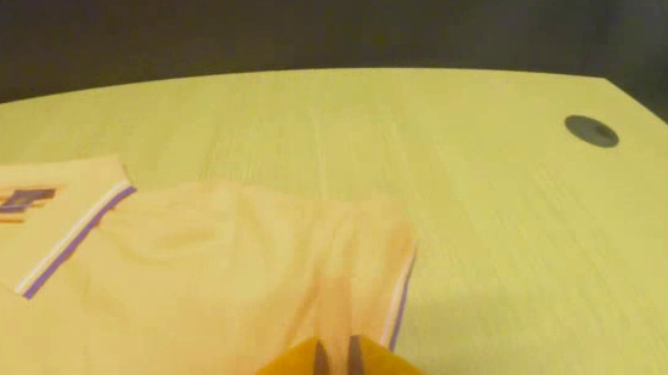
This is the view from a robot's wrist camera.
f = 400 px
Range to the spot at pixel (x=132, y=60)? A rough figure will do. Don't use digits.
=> Thirty-five centimetres
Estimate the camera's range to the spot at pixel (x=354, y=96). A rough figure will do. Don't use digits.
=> Thirty-one centimetres
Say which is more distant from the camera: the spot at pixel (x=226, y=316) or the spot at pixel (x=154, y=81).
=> The spot at pixel (x=154, y=81)
